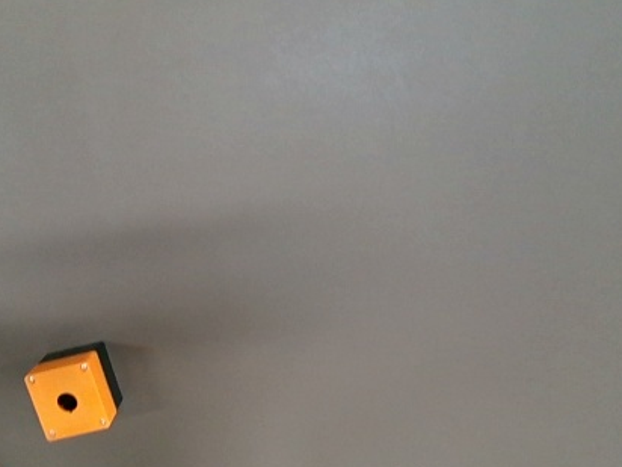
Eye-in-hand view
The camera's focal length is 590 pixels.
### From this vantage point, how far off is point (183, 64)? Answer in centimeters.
59.4cm.

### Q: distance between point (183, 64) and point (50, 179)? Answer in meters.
0.186m.

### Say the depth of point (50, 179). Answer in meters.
0.604m.

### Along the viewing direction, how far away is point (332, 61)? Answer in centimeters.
60.4cm.

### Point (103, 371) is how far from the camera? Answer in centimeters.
61.5cm.

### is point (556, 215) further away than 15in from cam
Yes.

